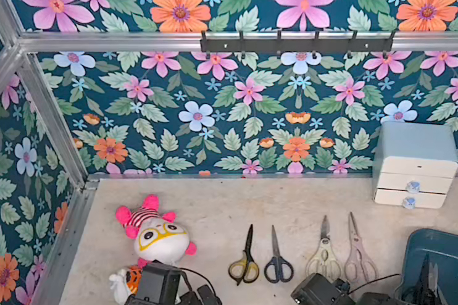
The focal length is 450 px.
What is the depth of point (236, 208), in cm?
117.1
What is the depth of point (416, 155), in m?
1.057
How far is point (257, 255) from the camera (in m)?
1.065
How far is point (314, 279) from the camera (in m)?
0.720
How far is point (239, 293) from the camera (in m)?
1.008
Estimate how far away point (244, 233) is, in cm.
110.9
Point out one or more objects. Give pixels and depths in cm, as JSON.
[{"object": "pink scissors", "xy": [358, 267], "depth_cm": 105.0}, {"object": "dark blue scissors", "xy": [278, 268], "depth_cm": 104.8}, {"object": "black yellow scissors", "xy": [245, 268], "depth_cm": 103.6}, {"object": "teal plastic storage box", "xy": [438, 266], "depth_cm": 104.2}, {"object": "small white drawer cabinet", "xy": [413, 163], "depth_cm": 106.0}]
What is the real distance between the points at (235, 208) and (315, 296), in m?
0.509
